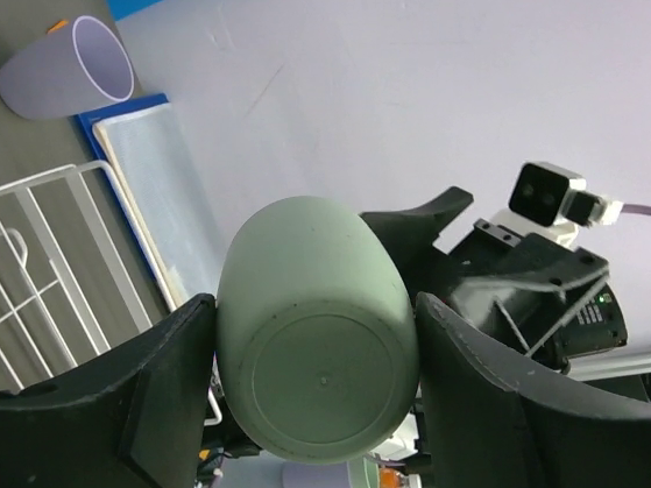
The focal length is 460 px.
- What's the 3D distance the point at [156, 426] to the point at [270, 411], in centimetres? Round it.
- Approx. 4 centimetres
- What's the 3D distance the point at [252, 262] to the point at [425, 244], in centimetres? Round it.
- Approx. 24 centimetres
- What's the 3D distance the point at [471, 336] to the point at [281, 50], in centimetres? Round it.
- Approx. 66 centimetres
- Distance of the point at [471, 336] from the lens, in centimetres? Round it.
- Approx. 10 centimetres
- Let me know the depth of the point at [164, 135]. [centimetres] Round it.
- Approx. 69 centimetres
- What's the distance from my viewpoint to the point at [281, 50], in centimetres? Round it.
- Approx. 68 centimetres
